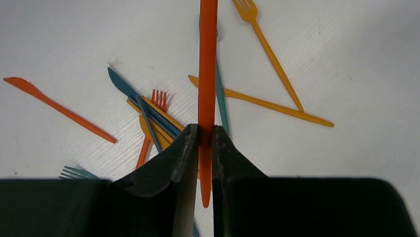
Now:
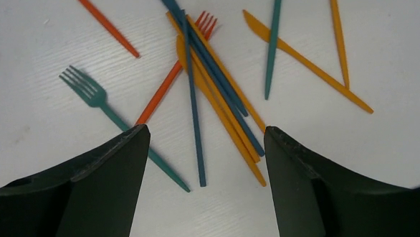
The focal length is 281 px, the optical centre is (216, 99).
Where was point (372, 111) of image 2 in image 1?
[333, 125]
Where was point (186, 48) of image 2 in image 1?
[147, 123]
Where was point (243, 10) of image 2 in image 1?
[188, 75]
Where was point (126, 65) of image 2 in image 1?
[108, 151]
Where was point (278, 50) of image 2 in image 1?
[227, 98]
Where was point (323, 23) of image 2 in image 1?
[260, 62]
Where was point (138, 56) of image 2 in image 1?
[115, 141]
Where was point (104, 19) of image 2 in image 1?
[83, 121]
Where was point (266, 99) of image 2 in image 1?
hidden
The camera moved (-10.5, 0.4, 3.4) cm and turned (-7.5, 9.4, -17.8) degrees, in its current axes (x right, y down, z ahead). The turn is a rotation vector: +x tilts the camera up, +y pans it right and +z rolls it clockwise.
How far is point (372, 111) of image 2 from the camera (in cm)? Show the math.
Match in image 1: (333, 125)
Lens distortion: small
Corrected for the turn = (333, 125) rotated by (7.5, -9.4, 17.8) degrees = (275, 114)
Disparity in x = 275 - 372 = -97 px
Pixels from centre = 275 - 216 = 59 px
Depth = (focal length * move right - pixels from centre * move ahead) / disparity = (281 * (-10.5) - 59 * 3.4) / (-97) = (-2950.5 - 200.6) / (-97) = -3151.1 / (-97) = 32.5 cm
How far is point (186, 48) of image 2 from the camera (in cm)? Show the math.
Match in image 1: (147, 123)
Lens distortion: small
Corrected for the turn = (147, 123) rotated by (7.5, -9.4, 17.8) degrees = (98, 56)
Disparity in x = 98 - 186 = -88 px
Pixels from centre = 98 - 216 = -118 px
Depth = (focal length * move right - pixels from centre * move ahead) / disparity = (281 * (-10.5) - (-118) * 3.4) / (-88) = (-2950.5 - (-401.2)) / (-88) = -2549.3 / (-88) = 29.0 cm
